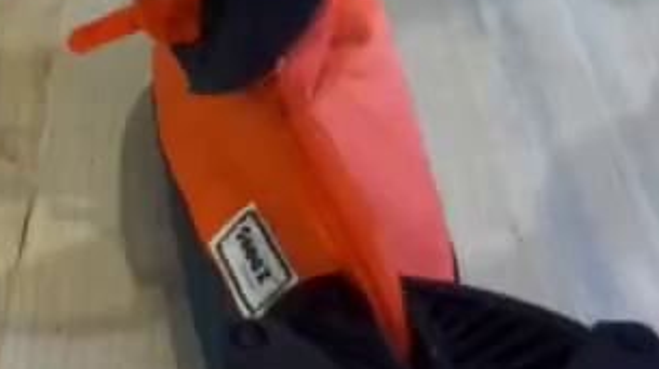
Operator: In this picture, how far from the camera is the spot at pixel (5, 238)? Give it in cm. Reply in plain English.
Robot: The depth is 28.2 cm.
Operator: I need the actual distance from the spot at pixel (93, 121) to the spot at pixel (119, 50), not the on-screen one. Give it in cm. Reply in plain English.
Robot: Just about 4.5 cm.
Operator: i need the depth for the spot at pixel (119, 50)
Give it in cm. Reply in plain English.
Robot: The camera is 35.4 cm from the spot at pixel (119, 50).
Operator: Quick one: depth of the spot at pixel (478, 76)? Give it in cm. Reply in plain English.
Robot: Maybe 40.2 cm.
Operator: How much is the distance from the spot at pixel (478, 76) to the spot at pixel (498, 214)? Give it in cm. Reply in plain English.
Robot: ~8.4 cm
Operator: Given the spot at pixel (627, 50) and the spot at pixel (93, 121), return the one farther from the camera. Reply in plain English.
Robot: The spot at pixel (627, 50), by depth.
Operator: What's the distance from my viewpoint to the spot at pixel (498, 214)? Give it in cm. Reply in plain English.
Robot: It's about 35.0 cm away.
